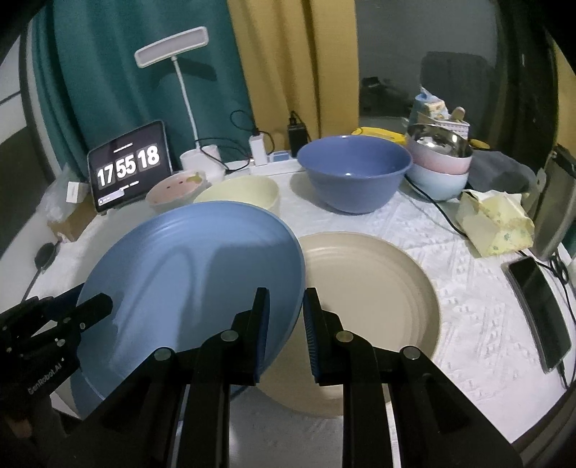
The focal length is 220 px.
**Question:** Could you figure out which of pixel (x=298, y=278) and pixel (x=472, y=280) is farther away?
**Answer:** Pixel (x=472, y=280).

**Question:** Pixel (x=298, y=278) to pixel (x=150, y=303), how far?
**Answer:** 13 centimetres.

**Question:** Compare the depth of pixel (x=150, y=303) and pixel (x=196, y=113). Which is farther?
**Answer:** Pixel (x=196, y=113).

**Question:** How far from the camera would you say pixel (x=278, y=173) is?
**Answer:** 44 centimetres.

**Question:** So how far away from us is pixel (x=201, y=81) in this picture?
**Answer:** 39 centimetres.

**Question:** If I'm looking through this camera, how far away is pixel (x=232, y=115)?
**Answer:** 46 centimetres.

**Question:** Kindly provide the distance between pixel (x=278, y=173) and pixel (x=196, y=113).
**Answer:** 25 centimetres.

